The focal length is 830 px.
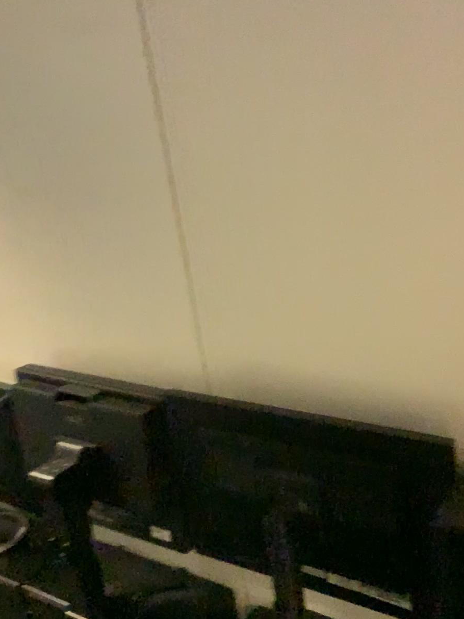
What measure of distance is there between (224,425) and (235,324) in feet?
0.60

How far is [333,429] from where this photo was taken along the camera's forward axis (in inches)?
54.1

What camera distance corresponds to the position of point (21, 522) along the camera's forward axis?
6.98ft

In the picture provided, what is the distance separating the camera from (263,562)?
147 cm

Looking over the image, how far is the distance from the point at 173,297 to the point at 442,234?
22.1 inches

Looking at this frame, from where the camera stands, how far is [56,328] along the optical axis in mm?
1810

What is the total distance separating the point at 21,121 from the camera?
1.64 meters

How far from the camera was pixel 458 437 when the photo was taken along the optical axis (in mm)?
1275

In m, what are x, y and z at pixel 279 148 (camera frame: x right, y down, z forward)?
(0.07, -0.25, 1.29)

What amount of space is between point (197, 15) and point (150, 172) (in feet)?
0.93

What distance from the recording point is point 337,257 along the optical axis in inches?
51.0

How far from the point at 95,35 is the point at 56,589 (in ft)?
3.75

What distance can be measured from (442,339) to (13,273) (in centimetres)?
100

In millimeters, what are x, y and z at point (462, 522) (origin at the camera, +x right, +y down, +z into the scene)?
(334, 309, 1180)

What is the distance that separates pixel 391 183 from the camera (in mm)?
1192

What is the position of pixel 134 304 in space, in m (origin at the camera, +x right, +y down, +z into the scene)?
(-0.19, -0.01, 1.63)

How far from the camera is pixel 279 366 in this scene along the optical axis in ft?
4.76
